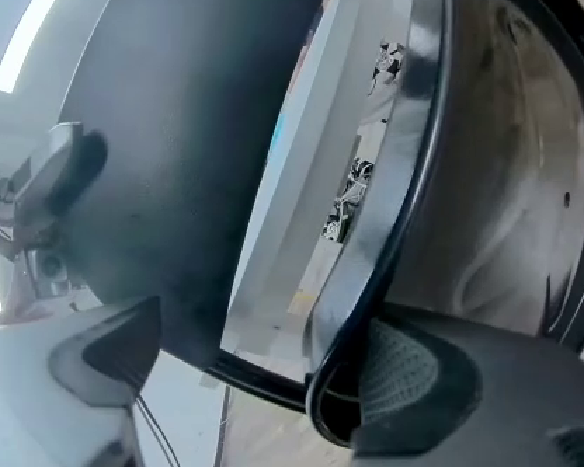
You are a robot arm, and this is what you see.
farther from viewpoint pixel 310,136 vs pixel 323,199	pixel 323,199
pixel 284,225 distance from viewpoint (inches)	7
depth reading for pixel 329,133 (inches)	8
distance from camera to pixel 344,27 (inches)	6
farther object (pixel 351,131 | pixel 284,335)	pixel 284,335
